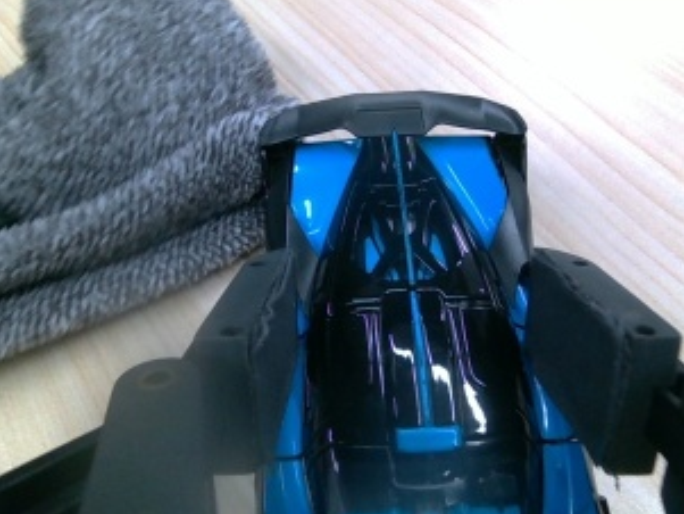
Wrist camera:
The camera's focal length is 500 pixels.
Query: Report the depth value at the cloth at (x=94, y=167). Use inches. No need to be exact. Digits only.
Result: 5
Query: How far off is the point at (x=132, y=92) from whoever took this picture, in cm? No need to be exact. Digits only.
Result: 13
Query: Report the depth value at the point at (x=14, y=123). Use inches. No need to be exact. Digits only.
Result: 5
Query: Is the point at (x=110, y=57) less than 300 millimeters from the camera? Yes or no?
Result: yes
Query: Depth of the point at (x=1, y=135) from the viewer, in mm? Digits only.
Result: 125
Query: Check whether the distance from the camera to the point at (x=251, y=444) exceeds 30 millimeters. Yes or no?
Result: yes
